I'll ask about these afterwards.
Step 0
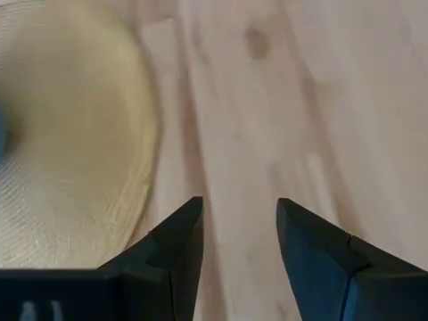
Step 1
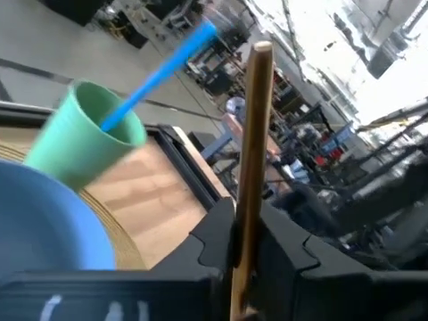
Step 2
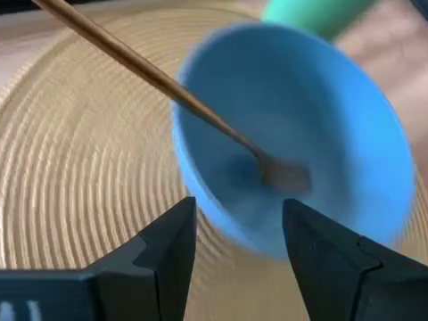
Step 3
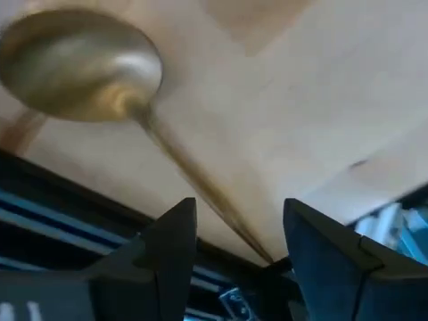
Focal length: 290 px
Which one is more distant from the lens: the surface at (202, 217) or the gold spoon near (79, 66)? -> the surface at (202, 217)
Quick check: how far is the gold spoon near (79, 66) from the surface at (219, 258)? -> around 15.2 centimeters
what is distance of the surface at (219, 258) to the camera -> around 20.4 centimeters
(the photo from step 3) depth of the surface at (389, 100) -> around 13.6 centimeters
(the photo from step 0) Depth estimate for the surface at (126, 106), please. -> around 26.3 centimeters
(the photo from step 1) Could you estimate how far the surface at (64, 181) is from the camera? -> around 29.0 centimeters
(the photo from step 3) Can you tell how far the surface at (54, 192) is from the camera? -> around 14.2 centimeters
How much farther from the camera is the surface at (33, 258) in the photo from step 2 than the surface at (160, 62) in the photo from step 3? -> 3.8 centimeters
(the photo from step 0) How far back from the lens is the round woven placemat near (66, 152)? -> around 26.5 centimeters
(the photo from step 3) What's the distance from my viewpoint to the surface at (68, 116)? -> around 12.3 centimeters
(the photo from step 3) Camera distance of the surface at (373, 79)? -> around 12.7 centimeters
